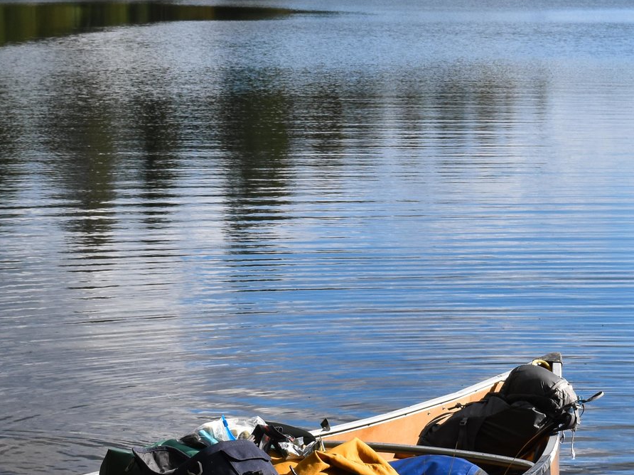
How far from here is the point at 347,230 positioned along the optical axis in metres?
13.8

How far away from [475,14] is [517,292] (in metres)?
58.0

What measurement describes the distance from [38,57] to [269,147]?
18.6 meters

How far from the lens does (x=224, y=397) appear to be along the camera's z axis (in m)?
8.67

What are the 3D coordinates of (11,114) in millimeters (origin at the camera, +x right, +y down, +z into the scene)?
(-5111, -2065, 23876)

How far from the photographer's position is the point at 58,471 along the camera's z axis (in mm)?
7610

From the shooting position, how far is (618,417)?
8241 mm

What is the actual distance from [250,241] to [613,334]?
4.35 m

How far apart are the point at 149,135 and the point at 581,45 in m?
24.9

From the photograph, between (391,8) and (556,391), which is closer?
(556,391)

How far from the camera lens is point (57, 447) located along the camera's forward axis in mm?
7959

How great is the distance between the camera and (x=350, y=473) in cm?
543

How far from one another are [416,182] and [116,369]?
26.2ft

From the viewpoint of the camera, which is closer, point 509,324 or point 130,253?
point 509,324

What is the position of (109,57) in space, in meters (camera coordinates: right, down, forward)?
(-5.46, -4.75, 37.32)

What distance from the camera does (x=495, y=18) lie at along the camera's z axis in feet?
208

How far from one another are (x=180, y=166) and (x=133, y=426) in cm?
1017

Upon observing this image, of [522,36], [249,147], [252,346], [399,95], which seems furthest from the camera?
[522,36]

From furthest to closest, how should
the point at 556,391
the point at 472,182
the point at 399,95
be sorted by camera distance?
1. the point at 399,95
2. the point at 472,182
3. the point at 556,391

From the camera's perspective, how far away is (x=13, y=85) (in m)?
29.0

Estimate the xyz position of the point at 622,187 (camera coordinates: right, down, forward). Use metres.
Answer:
(3.44, -0.56, 15.98)

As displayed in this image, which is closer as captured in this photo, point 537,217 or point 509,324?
point 509,324

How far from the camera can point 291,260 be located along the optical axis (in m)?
12.4
